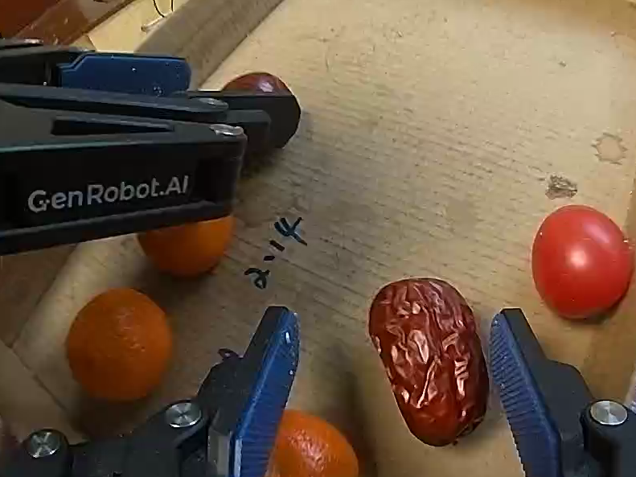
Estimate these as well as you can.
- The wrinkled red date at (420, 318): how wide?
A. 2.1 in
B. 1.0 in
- B
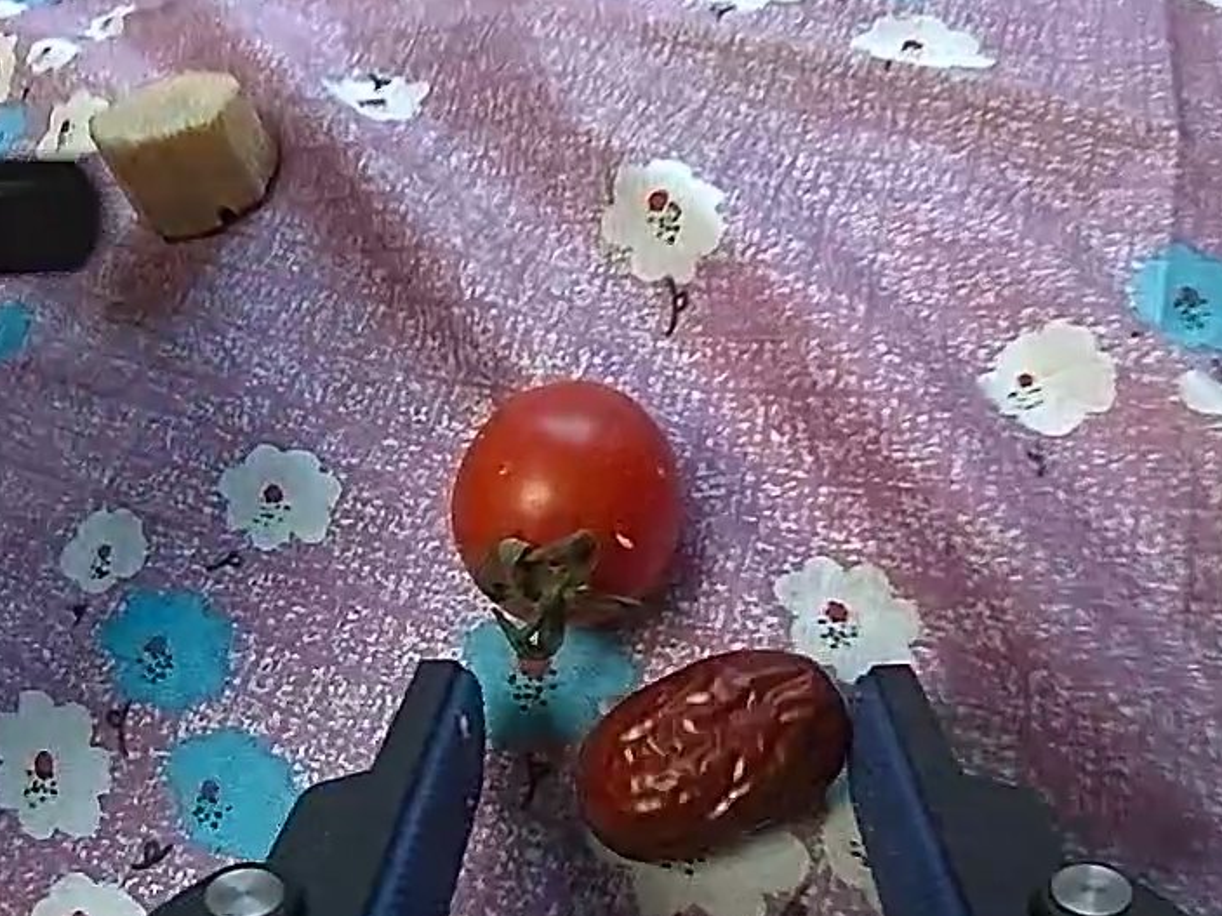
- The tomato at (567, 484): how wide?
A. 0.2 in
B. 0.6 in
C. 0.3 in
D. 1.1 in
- D
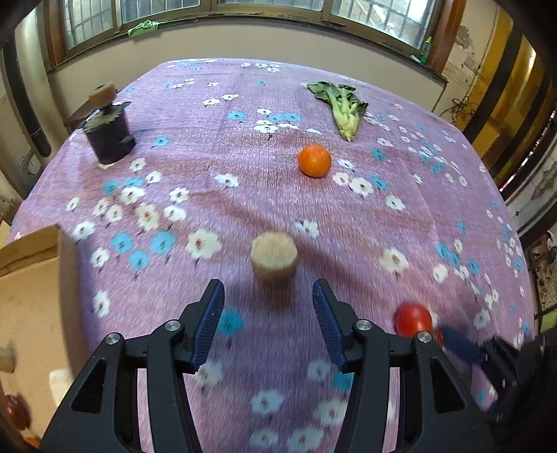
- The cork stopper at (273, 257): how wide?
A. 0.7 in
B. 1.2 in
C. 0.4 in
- B
